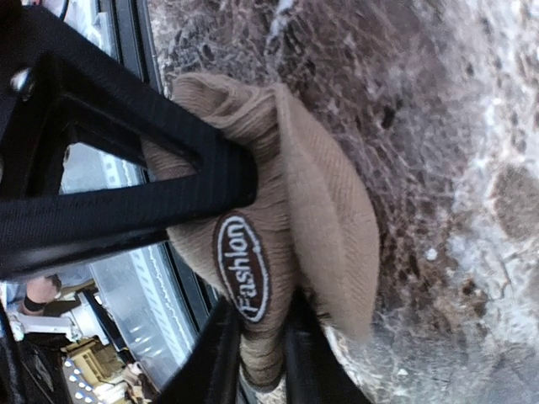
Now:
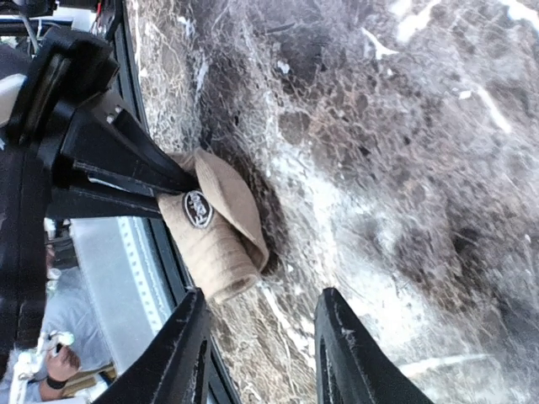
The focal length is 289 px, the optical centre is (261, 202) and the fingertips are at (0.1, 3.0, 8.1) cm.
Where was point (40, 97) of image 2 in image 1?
out of view
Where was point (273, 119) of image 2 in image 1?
[488, 166]
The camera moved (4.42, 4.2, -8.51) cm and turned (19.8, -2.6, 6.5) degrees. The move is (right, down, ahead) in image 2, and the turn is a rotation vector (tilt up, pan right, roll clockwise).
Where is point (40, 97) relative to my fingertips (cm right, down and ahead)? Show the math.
In image 1: out of view, so can't triangulate
Depth by eye ≈ 8.6 cm
Right of the camera ≈ -8.7 cm
Down from the camera ≈ -4.2 cm
From the fingertips = (right, down, depth) - fingertips = (-8.7, -4.2, 8.6) - (0.1, 3.0, 8.1) = (-8.8, -7.2, 0.5) cm
Would closing now pinch that exact spot? no
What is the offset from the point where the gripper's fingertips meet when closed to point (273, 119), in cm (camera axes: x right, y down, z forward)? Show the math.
In image 1: (488, 166)
Lens distortion: too large to triangulate
Depth by eye ≈ 13.1 cm
Right of the camera = (x - centre x) · depth / focal length = (273 - 261) · 13.1 / 289 = 0.5 cm
Down from the camera = (y - centre y) · depth / focal length = (119 - 202) · 13.1 / 289 = -3.8 cm
From the fingertips = (right, down, depth) - fingertips = (0.5, -3.8, 13.1) - (0.1, 3.0, 8.1) = (0.4, -6.8, 5.0) cm
Would closing now pinch that exact spot? no
